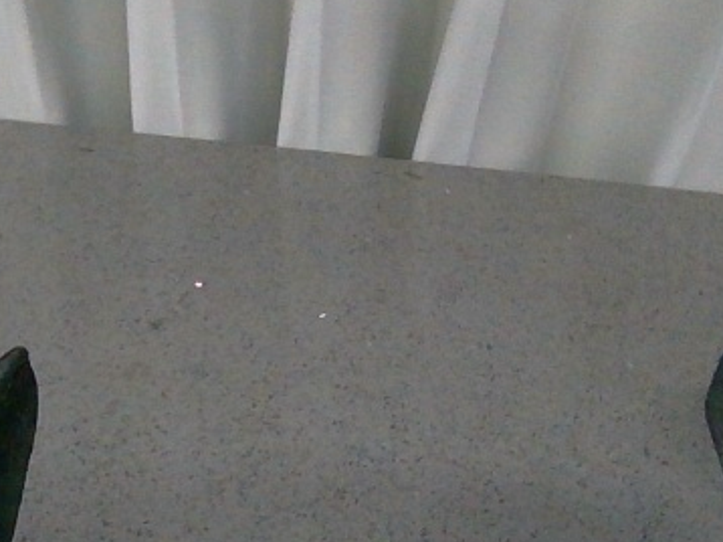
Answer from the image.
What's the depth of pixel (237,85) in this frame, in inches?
27.0
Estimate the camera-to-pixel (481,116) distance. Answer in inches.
26.1
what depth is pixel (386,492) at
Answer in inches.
16.1
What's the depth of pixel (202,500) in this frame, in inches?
15.6
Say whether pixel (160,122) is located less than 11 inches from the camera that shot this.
No.
